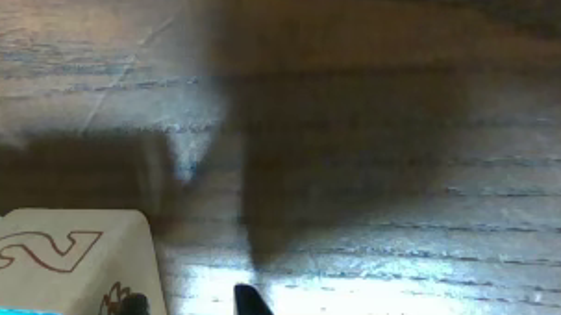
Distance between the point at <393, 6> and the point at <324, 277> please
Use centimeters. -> 4.6 centimeters.
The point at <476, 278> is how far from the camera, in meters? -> 0.100 meters.
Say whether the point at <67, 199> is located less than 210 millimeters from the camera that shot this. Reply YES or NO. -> YES.
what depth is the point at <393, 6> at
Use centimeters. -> 8.6 centimeters.
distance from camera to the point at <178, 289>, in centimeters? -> 11.1 centimeters.
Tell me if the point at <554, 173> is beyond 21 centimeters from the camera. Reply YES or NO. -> NO.
